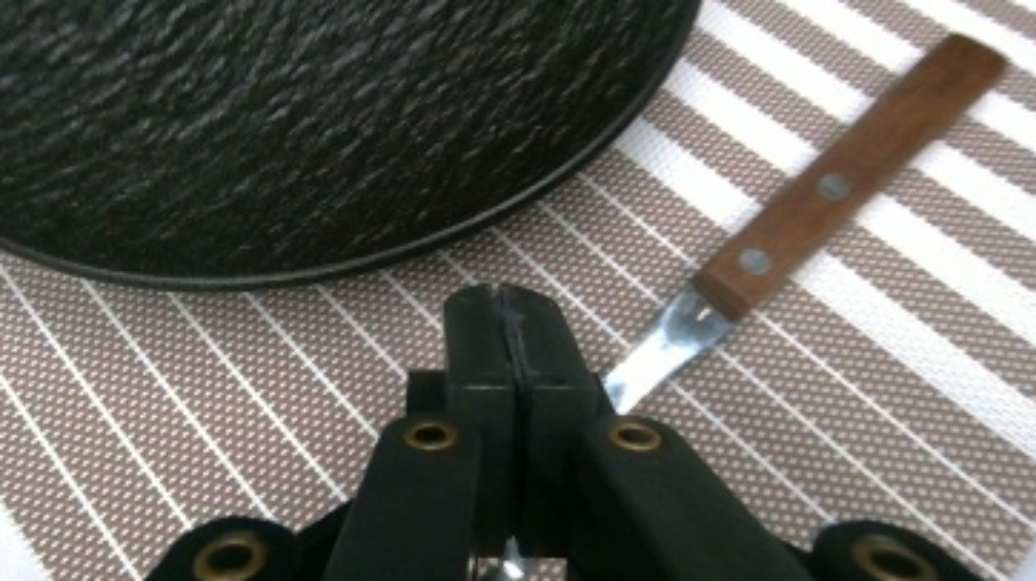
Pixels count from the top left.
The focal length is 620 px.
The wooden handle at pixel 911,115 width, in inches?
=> 0.5
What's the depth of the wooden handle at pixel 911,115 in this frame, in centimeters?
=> 14.4
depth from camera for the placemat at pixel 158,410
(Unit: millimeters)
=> 128
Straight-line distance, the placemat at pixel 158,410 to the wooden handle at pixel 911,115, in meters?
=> 0.181
